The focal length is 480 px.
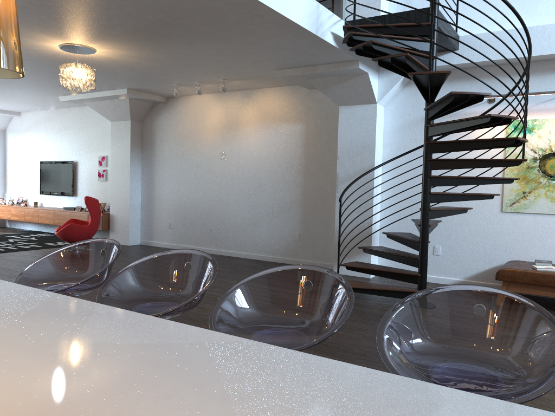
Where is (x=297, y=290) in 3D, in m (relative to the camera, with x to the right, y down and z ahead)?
(0.08, 0.33, 1.92)

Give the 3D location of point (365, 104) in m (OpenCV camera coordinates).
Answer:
(1.28, -1.52, 7.02)

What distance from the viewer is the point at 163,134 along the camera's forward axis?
9.63 metres

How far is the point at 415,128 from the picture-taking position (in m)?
6.94

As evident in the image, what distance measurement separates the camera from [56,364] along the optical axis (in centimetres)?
123

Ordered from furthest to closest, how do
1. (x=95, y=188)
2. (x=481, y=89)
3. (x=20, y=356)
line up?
(x=95, y=188) > (x=481, y=89) > (x=20, y=356)

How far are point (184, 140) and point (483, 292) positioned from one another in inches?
326

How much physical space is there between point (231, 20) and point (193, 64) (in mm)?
2032

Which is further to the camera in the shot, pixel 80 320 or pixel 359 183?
pixel 359 183

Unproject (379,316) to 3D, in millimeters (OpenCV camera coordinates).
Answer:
(1058, 1125, 4977)

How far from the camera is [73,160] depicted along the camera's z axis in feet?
36.7

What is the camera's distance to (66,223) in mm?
9273

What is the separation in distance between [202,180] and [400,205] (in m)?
3.85

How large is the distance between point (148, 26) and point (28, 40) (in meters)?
1.75

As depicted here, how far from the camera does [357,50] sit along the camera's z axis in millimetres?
5040

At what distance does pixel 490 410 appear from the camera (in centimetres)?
104

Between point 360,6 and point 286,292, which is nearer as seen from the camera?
point 286,292

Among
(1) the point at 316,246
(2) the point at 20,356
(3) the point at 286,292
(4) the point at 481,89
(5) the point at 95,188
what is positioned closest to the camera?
(2) the point at 20,356

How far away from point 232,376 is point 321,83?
6325mm

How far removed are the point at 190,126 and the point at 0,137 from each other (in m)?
6.54

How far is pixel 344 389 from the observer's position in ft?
3.71

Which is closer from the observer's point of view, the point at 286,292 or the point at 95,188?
the point at 286,292

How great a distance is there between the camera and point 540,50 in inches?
229
